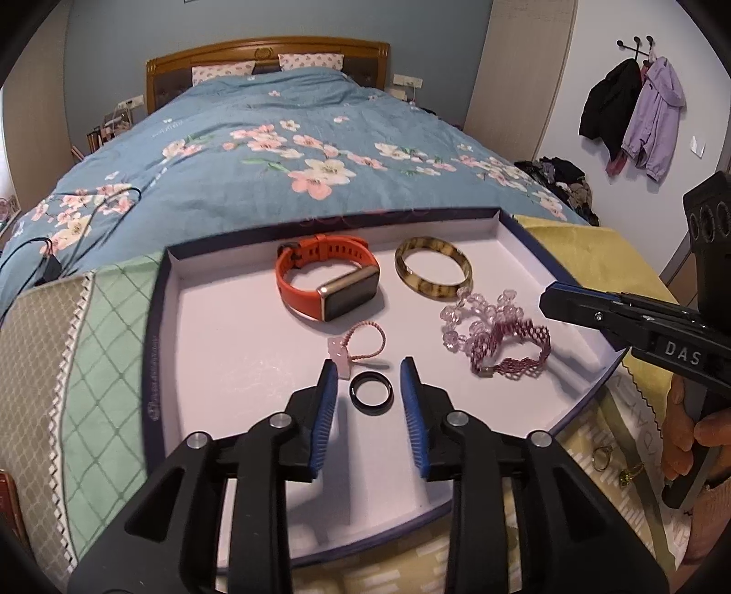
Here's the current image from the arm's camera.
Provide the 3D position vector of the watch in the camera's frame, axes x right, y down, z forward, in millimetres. [-18, 2, 157]
